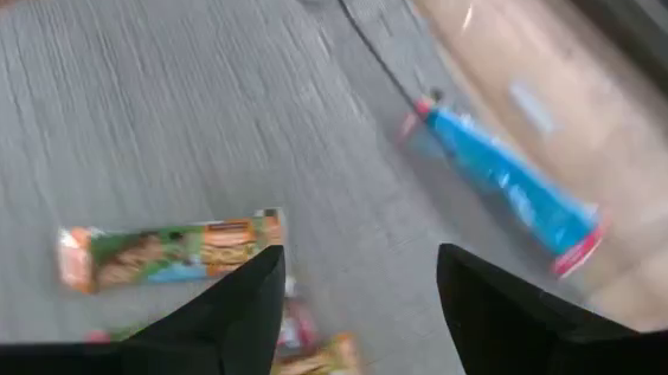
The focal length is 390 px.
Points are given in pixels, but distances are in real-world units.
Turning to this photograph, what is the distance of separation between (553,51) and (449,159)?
0.343ft

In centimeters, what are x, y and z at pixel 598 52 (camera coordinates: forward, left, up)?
(25.6, -17.4, 8.9)

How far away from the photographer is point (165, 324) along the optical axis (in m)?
0.062

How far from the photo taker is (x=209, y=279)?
0.771ft

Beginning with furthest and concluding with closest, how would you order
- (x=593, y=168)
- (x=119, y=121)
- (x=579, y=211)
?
(x=119, y=121) > (x=593, y=168) > (x=579, y=211)

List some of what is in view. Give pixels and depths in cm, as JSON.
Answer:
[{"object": "bright blue bar", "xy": [508, 181], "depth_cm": 23.1}]

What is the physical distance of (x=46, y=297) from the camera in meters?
0.239

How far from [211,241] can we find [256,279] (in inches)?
6.18

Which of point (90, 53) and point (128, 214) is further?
point (90, 53)

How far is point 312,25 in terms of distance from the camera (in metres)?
0.277

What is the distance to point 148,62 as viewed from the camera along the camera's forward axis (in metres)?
0.279

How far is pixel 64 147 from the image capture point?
0.875 ft

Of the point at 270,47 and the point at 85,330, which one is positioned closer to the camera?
the point at 85,330

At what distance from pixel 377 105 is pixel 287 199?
3.41 inches

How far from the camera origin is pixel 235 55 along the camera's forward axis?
27.6cm

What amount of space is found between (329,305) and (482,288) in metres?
0.161

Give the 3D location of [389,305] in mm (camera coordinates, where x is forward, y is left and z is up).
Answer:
(225, -32, -70)

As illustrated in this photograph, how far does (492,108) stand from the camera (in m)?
0.252
